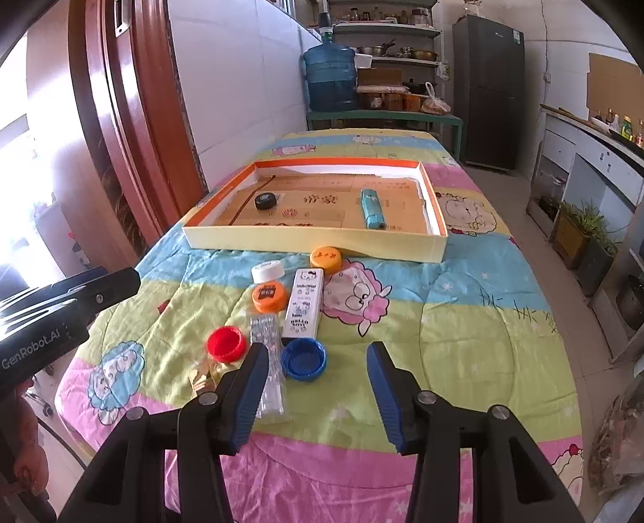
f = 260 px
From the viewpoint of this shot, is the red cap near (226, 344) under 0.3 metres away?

Yes.

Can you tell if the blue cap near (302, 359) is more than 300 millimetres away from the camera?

No.

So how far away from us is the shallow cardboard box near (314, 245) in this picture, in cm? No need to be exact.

27

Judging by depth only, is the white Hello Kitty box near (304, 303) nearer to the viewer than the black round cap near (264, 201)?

Yes.

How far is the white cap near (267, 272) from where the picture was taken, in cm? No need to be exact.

23

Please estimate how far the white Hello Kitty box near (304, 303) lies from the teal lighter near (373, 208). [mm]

161

